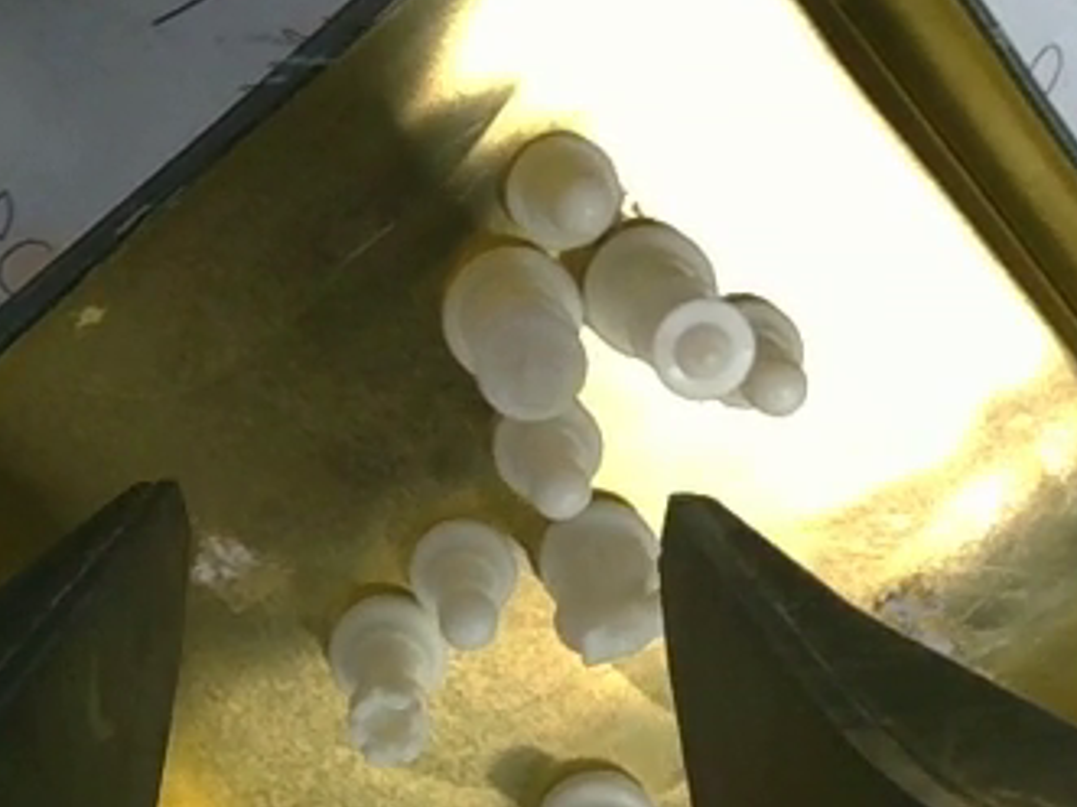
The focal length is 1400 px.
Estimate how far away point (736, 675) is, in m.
0.11
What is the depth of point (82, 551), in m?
0.12
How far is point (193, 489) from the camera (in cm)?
20.8
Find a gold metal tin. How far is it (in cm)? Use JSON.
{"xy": [1042, 479], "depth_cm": 21.2}
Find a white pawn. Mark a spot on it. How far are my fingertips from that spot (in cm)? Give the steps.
Where the fingertips would meet: at (429, 516), depth ≈ 14.9 cm
White pawn: at (668, 323), depth ≈ 19.4 cm
Ahead = object depth - fingertip depth = 19.4 - 14.9 = 4.5 cm
Right of the fingertips ≈ 3.2 cm
Down from the fingertips ≈ -2.1 cm
Total distance = √(ahead² + right² + down²) = √(4.5² + 3.2² + (-2.1)²) = 5.9 cm
